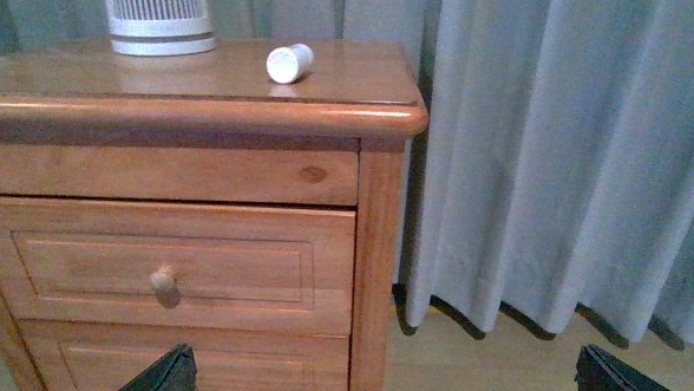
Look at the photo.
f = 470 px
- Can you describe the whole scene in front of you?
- I see a brown wooden dresser with drawers, one of which has a round knob in view. On top are a small white cylinder lying on its side and part of a white ribbed object. A pale blue-grey curtain hangs to the right, above a plain floor.
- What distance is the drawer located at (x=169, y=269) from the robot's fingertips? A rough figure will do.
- 0.42m
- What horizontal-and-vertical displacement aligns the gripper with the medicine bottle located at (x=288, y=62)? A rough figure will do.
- 0.06m to the left; 0.01m up
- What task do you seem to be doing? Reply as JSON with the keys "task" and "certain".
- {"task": "unclear; possibly approaching the dresser to open a drawer or pick up the small white cylinder on top", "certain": false}
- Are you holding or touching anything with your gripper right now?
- No, my gripper is open and isn't holding or touching anything.
